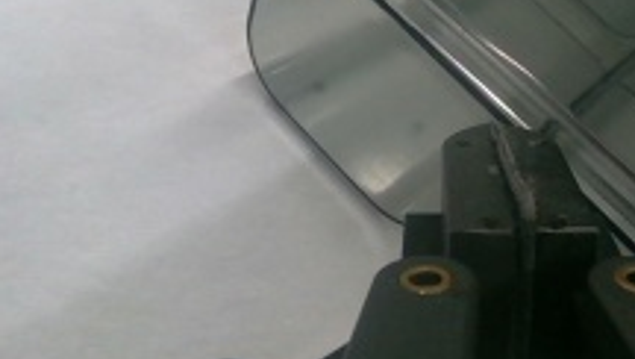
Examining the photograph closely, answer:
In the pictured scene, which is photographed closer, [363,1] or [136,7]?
[363,1]

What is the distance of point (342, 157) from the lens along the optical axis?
0.468ft

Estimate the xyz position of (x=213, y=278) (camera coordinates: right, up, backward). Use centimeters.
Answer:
(-1.9, -1.8, -12.3)

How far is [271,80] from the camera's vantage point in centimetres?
14.7

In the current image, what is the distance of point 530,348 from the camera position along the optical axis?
0.075 m

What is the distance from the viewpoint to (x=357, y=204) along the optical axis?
0.139m

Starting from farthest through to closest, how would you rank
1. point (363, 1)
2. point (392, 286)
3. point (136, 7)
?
point (136, 7), point (363, 1), point (392, 286)

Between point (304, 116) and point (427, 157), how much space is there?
0.037m

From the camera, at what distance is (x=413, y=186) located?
126 millimetres

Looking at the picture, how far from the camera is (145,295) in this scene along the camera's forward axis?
118 mm

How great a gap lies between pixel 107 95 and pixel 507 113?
0.083 meters

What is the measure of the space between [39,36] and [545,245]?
11.5 cm

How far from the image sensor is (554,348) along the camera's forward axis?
7.5 cm

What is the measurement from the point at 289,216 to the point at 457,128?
0.042 metres

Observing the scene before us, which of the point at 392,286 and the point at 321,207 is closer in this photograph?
the point at 392,286

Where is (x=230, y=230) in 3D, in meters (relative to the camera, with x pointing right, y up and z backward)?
(-0.016, -0.010, -0.129)

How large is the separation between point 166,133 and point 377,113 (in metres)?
0.045

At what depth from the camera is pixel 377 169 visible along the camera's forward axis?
0.445 ft

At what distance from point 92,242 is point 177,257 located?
0.048 ft

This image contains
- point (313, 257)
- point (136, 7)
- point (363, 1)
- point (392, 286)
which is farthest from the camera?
point (136, 7)

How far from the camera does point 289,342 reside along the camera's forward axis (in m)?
0.120

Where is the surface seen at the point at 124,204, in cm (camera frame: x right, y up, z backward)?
(-3.5, -0.5, -12.7)
